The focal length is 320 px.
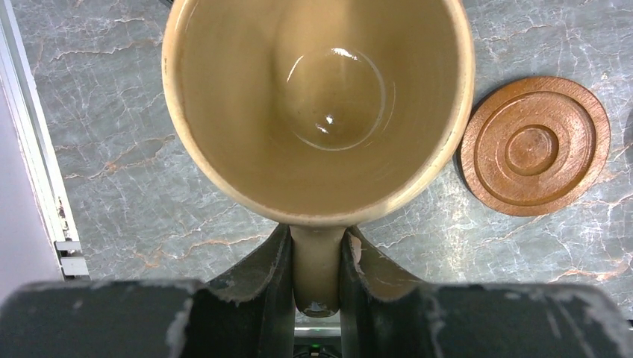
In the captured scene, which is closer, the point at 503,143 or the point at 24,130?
the point at 503,143

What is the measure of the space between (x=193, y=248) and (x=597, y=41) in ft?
1.22

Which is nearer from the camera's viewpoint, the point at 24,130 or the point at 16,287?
the point at 24,130

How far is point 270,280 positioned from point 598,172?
0.939 feet

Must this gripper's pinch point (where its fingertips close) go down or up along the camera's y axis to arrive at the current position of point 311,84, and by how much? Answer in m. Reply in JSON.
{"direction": "up", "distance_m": 0.064}

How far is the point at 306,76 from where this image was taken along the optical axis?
0.499ft

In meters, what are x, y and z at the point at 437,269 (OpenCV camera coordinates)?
(0.105, 0.081, 0.290)

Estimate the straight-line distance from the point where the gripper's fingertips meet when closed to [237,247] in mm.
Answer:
177

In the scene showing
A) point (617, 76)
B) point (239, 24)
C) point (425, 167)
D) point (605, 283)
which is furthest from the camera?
point (605, 283)

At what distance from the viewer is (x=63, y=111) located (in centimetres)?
28.4

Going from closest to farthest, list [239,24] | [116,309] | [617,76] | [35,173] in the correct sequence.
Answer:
[116,309]
[239,24]
[617,76]
[35,173]

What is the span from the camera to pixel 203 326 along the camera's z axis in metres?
0.03

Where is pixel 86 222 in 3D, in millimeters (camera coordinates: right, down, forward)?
(-228, 41, 310)

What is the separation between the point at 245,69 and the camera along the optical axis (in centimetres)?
13.0

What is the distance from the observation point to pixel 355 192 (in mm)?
109

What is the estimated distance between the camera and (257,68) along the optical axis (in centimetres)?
13.6

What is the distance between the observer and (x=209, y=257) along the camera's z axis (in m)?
0.31

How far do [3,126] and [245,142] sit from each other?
12.53 inches

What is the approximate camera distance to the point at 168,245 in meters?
0.31

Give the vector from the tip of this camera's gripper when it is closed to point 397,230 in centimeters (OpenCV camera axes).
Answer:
(6.9, 2.6, 13.5)

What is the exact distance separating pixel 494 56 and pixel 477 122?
51 mm

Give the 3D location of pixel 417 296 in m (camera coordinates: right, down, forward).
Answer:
(0.010, 0.012, 0.034)

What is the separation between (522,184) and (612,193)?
0.250 ft

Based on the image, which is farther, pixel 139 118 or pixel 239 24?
pixel 139 118

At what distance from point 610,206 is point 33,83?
0.50 m

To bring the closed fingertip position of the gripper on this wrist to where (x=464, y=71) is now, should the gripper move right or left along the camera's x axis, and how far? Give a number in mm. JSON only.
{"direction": "right", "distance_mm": 40}

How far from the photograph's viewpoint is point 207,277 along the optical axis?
12.35 inches
